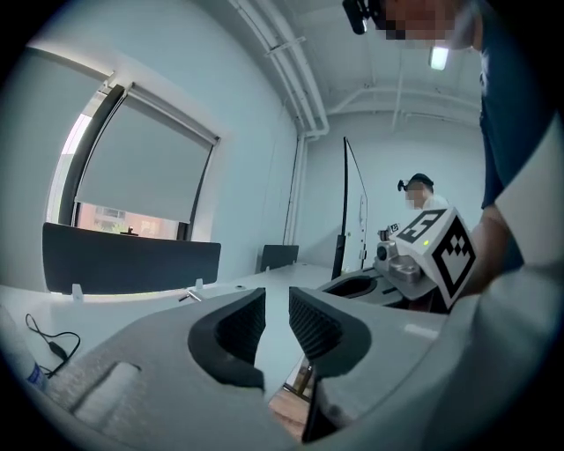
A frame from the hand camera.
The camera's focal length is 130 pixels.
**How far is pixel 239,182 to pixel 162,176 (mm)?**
507 millimetres.

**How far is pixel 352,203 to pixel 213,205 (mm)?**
843 millimetres.

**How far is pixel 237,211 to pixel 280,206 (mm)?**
664 millimetres.

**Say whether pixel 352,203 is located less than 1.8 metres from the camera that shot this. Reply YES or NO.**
YES.

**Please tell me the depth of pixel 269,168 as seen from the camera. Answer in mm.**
1250 millimetres.

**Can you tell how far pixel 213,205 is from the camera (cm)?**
76.1 centimetres.

